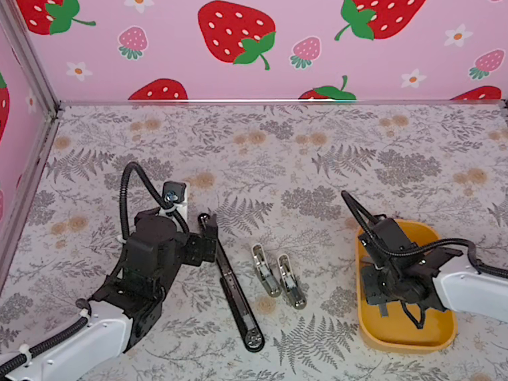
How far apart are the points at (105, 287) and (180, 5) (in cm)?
65.0
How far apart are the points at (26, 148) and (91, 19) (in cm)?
35.9
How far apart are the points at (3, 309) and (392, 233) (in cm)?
71.6
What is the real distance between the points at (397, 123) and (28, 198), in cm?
88.5
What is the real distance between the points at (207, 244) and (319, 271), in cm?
26.0
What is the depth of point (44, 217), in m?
1.03
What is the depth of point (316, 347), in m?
0.86
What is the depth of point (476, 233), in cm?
100.7
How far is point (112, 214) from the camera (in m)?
1.04
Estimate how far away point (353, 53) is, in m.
1.17
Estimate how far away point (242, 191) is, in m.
1.07
